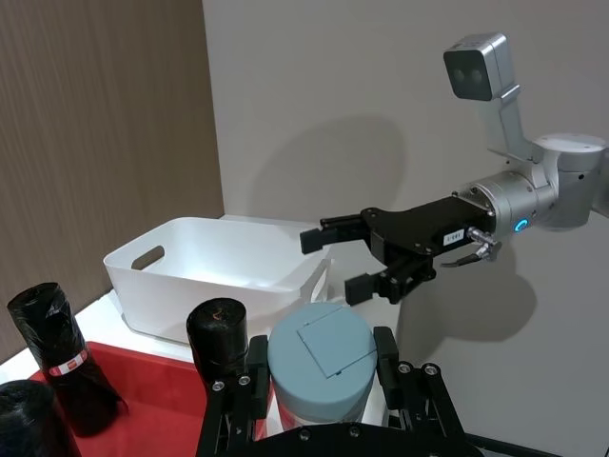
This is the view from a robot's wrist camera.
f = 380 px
The z-distance from the camera to the surface at (186, 215) is 843 millimetres.
The surface at (488, 149) has a depth from the camera of 330 millimetres.
In this photo, of the surface at (73, 394) and the surface at (335, 187), the more distant one is the surface at (335, 187).
The depth of the surface at (119, 325) is 563 millimetres.
The distance from the camera to the surface at (198, 356) comes out to 298 millimetres.
